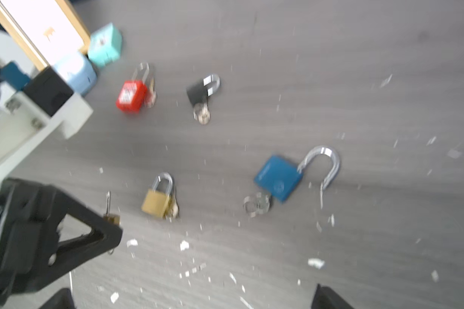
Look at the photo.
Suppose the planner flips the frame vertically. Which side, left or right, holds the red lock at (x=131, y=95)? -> left
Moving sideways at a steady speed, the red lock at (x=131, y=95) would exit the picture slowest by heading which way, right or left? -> right
